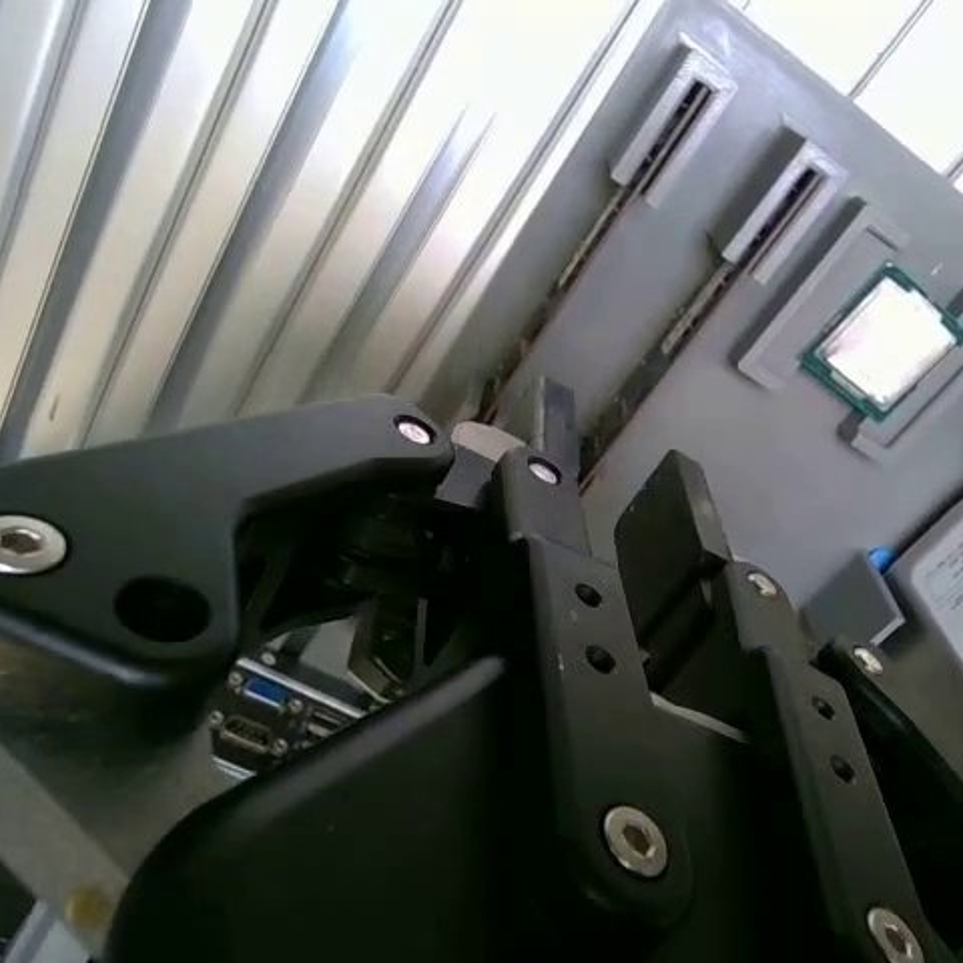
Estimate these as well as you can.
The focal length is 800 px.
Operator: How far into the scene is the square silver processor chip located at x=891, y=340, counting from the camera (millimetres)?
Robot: ~235 mm
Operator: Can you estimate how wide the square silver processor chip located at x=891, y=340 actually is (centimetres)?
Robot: ~3.2 cm
